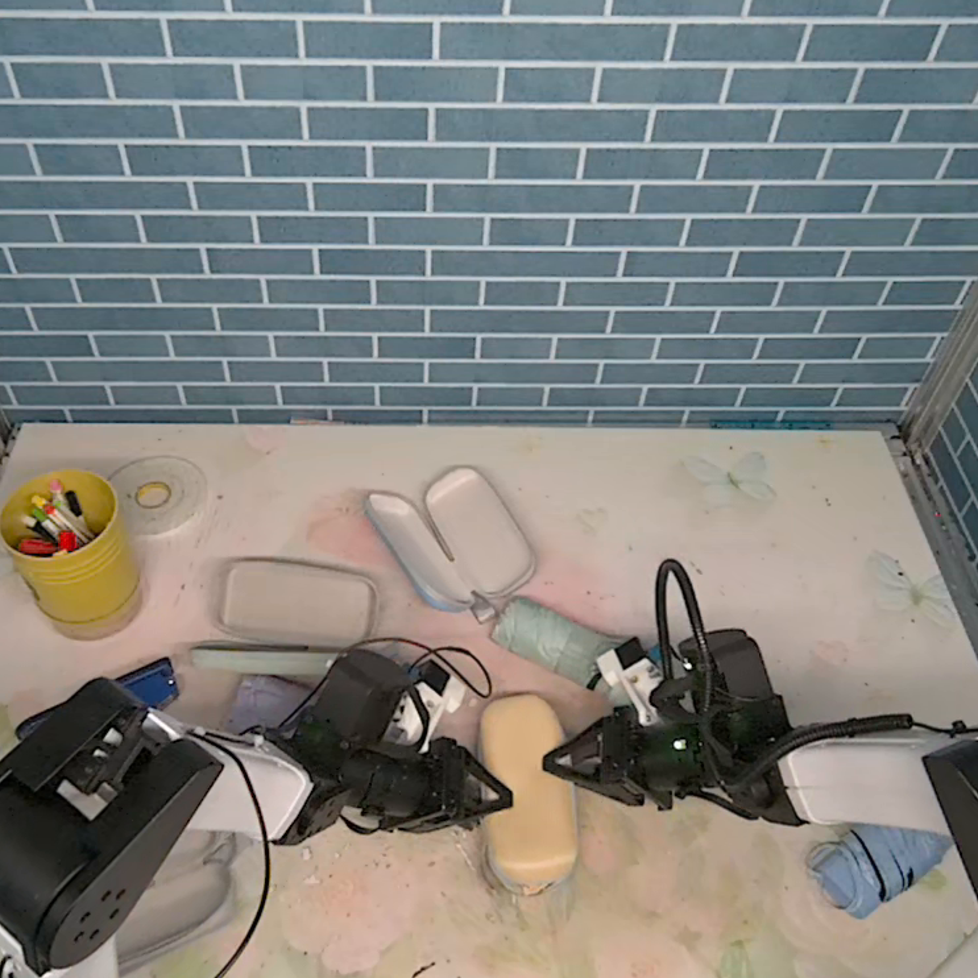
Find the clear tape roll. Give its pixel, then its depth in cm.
(157, 496), 116.5 cm
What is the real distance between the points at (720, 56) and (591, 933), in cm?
80.9
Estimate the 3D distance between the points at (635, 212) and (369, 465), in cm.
42.7
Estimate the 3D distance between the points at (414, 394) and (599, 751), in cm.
54.3
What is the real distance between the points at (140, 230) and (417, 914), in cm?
75.5
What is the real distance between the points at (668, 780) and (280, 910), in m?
0.36
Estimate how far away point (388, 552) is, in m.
1.07
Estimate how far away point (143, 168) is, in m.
0.99
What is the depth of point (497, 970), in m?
0.83
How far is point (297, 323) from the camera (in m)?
1.15
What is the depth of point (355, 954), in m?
0.84
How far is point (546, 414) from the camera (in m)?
1.26
